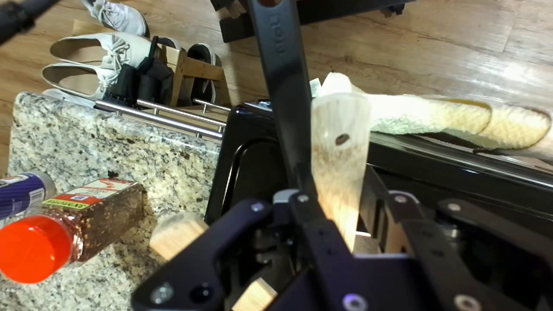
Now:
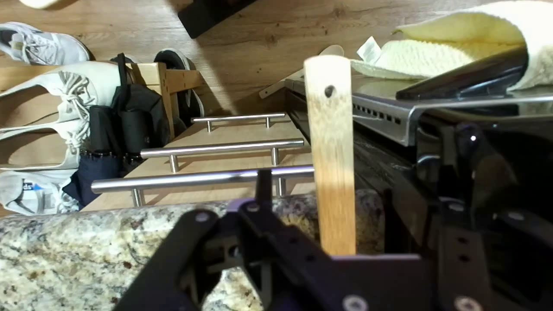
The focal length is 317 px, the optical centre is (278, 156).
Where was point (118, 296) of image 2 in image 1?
[83, 151]
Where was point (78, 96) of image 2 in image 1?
[119, 54]
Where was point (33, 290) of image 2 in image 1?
[46, 132]
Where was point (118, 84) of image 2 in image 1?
[147, 55]
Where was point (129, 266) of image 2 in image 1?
[94, 137]
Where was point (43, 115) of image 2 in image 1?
[93, 60]
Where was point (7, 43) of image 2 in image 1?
[92, 3]
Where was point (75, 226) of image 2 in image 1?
[76, 108]
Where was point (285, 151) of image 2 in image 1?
hidden
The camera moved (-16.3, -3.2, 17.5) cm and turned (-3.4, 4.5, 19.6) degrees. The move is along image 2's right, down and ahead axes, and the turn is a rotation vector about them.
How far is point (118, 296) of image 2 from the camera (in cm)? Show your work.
Match in image 1: (83, 151)
Lens distortion: small
Without the rotation = (83, 151) rotated by (3.4, -4.5, -19.6) degrees = (55, 205)
Parallax in y = 205 − 296 = -91 px
Pixels from centre = 205 − 156 = 49 px
Depth = (focal length × move down − pixels from centre × move ahead) ÷ parallax = (317 × (-3.2) − 49 × 17.5) ÷ (-91) = (-1014.4 − 857.5) ÷ (-91) = -1871.9 ÷ (-91) = 20.6 cm
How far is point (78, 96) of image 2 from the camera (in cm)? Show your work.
Match in image 1: (119, 54)
Lens distortion: small
Without the rotation = (119, 54) rotated by (3.4, -4.5, -19.6) degrees = (53, 96)
Parallax in x = 53 − 78 = -25 px
Pixels from centre = 53 − 278 = -225 px
Depth = (focal length × move right − pixels from centre × move ahead) ÷ parallax = (317 × (-16.3) − (-225) × 17.5) ÷ (-25) = (-5167.1 − (-3937.5)) ÷ (-25) = -1229.6 ÷ (-25) = 49.2 cm
